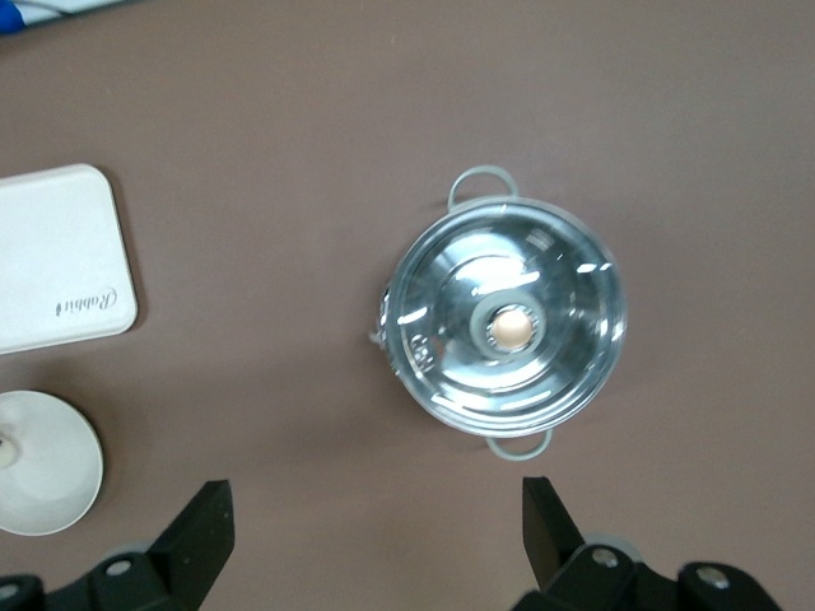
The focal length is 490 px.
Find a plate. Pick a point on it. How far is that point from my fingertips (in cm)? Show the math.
Where the fingertips would meet: at (378, 486), depth ~ 16.4 cm
Plate: at (45, 463), depth ~ 66.1 cm
Forward = object depth - fingertip depth = 66.1 - 16.4 = 49.7 cm
Right of the fingertips ~ -48.5 cm
Down from the fingertips ~ 15.3 cm
Straight-line distance = sqrt(forward**2 + right**2 + down**2) = sqrt(49.7**2 + (-48.5)**2 + 15.3**2) = 71.1 cm
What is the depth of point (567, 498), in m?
0.64
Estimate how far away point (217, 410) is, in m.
0.65
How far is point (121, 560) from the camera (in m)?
0.10
